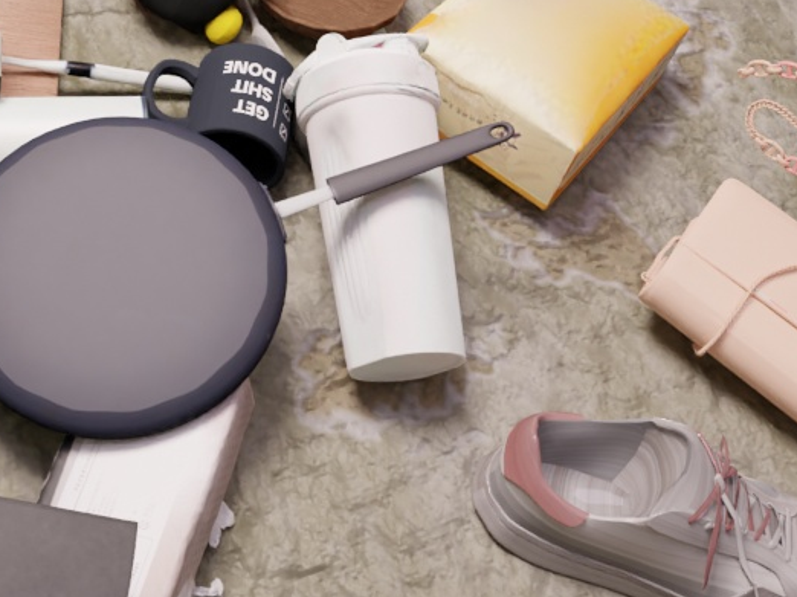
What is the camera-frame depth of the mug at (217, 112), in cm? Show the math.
Edge pixels: (144, 106), (290, 106)
Actual span parallel to the image plane: about 9.9 cm
Span in pixels = 290 - 144 = 146 px
Focal length: about 1400 px
Depth = focal length * actual span / span in pixels = 1400 * 9.9 / 146 = 94.9 cm
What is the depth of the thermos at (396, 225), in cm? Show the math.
Edge pixels: (335, 33), (410, 381)
Actual span parallel to the image plane: about 22.6 cm
Span in pixels = sqrt((410 - 335)^2 + (381 - 33)^2) = 356 px
Depth = focal length * actual span / span in pixels = 1400 * 22.6 / 356 = 88.9 cm
